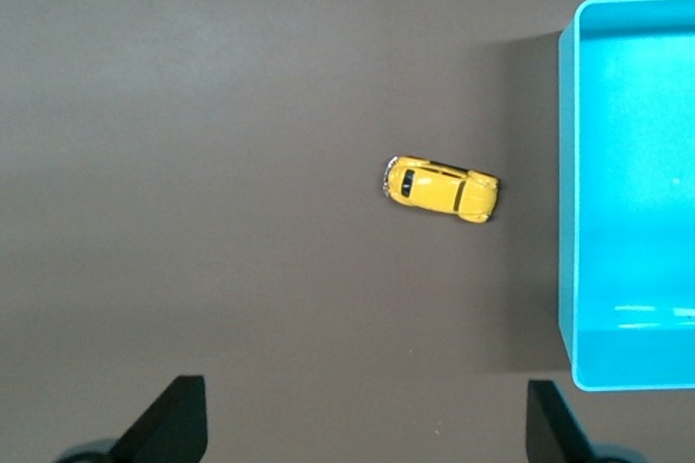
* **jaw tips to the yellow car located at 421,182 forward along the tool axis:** 0.349 m
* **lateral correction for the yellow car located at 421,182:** right
